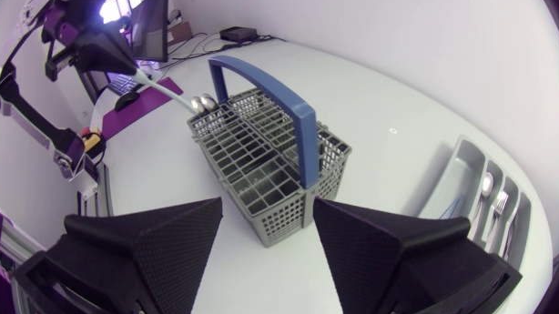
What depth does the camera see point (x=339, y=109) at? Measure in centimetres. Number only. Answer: 49.4
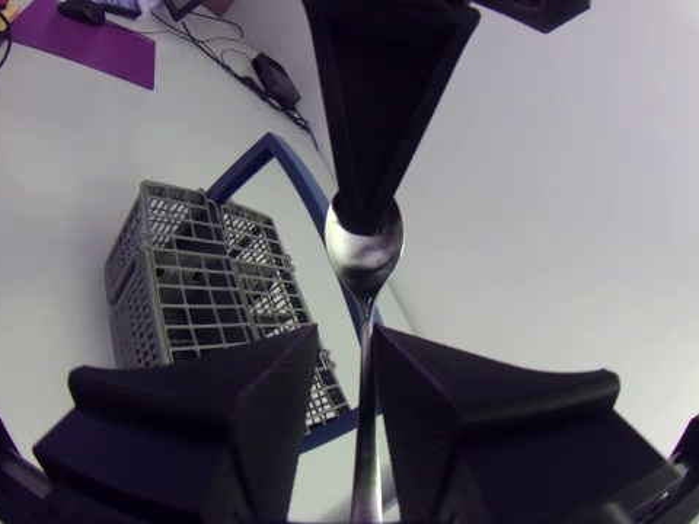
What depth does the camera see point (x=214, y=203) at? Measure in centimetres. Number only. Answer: 27.1
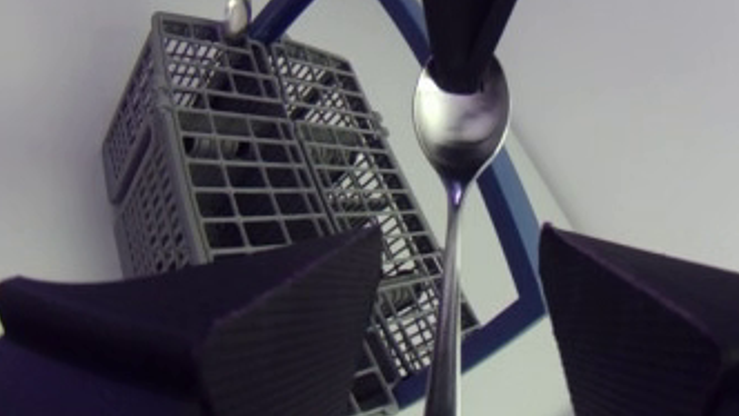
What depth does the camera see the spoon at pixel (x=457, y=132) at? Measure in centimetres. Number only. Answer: 14.5
